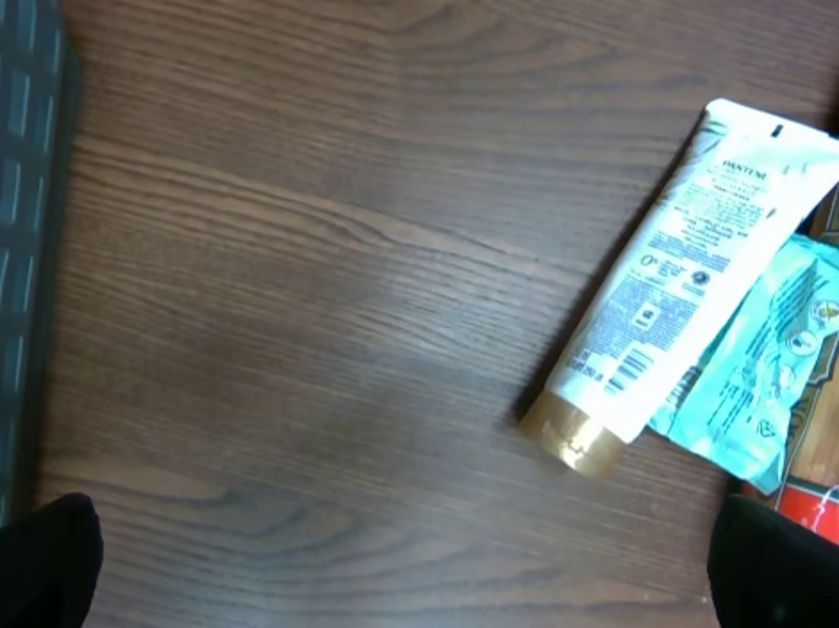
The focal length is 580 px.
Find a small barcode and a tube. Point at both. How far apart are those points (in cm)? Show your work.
Small barcode: at (632, 366), depth ≈ 27.1 cm
Tube: at (763, 163), depth ≈ 28.8 cm
Offset in the image plane ≈ 12.4 cm
Depth offset = 28.8 - 27.1 = 1.7 cm
Straight-line distance = sqrt(offset in the image plane^2 + depth offset^2) = sqrt(12.4^2 + 1.7^2) = 12.5 cm
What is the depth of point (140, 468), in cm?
30.7
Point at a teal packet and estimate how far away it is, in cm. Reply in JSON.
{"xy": [818, 291], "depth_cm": 27.8}
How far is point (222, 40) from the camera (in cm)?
30.9
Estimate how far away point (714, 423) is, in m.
0.288
